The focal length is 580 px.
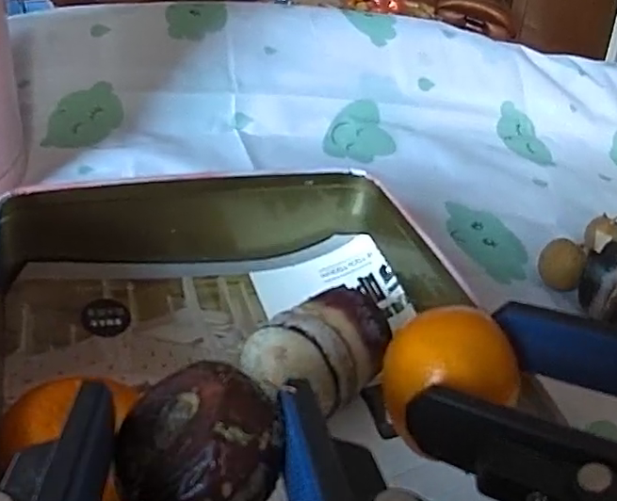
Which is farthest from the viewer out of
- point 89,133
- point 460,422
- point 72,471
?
point 89,133

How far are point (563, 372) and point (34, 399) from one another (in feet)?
0.448

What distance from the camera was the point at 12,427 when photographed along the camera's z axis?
12.0 centimetres

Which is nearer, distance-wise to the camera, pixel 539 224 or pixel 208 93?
pixel 539 224

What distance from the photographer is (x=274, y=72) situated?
0.375 meters

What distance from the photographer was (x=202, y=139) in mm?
336

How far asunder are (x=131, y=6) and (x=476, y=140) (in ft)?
0.864

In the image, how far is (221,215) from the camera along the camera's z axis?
0.747 ft

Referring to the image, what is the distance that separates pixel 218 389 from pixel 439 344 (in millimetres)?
56

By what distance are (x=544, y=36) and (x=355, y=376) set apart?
175.58 inches

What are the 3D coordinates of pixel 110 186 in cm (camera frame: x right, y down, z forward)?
(-7.3, -2.4, 20.3)

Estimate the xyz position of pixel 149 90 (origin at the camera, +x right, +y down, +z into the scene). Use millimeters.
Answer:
(-98, -102, 345)

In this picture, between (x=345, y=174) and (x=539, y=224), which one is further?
(x=539, y=224)

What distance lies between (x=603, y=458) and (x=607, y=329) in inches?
1.80

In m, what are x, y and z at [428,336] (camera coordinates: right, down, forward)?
(0.030, 0.021, 0.139)

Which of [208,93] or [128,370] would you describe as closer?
[128,370]

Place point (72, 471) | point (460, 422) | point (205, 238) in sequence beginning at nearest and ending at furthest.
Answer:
point (72, 471) < point (460, 422) < point (205, 238)

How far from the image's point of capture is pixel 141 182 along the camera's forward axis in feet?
0.678

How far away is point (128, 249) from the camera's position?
221 millimetres

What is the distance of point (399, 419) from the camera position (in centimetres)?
13.8

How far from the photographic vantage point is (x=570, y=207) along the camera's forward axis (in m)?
0.352

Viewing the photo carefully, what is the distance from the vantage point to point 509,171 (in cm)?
37.6

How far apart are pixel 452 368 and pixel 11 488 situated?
9.9cm
